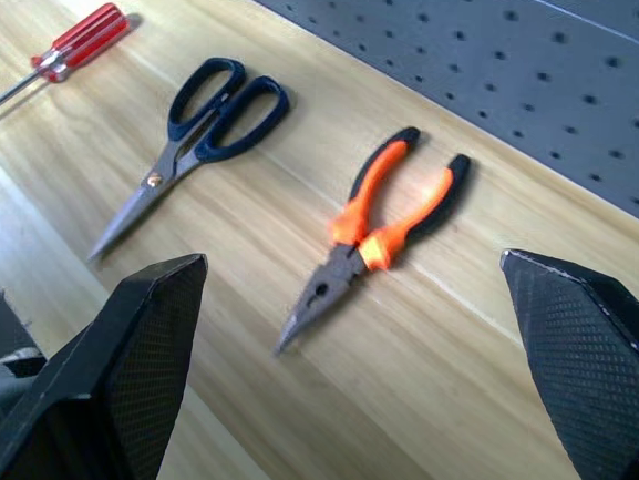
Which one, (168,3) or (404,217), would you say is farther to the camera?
(168,3)

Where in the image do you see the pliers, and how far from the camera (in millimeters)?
[346,257], 250 millimeters

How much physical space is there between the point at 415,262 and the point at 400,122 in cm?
9.7

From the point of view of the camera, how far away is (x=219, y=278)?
0.264 m

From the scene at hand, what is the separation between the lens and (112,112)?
0.326 meters

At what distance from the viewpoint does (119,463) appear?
6.4 centimetres

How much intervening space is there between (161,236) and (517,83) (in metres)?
0.231

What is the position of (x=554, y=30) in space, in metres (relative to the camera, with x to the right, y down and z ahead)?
(0.108, -0.096, 0.198)

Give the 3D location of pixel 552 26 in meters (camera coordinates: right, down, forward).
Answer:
(0.106, -0.098, 0.197)

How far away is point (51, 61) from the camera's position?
0.353 m

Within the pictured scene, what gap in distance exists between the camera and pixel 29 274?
0.286 meters

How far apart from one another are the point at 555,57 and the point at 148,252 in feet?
0.832

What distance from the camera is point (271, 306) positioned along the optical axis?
0.831ft

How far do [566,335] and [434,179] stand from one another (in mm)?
198

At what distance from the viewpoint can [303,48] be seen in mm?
319

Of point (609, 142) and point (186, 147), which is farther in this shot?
point (186, 147)

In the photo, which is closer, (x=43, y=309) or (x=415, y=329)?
(x=415, y=329)

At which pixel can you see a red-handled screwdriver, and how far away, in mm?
(72, 38), 354 mm

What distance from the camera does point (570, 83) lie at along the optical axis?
21.5cm
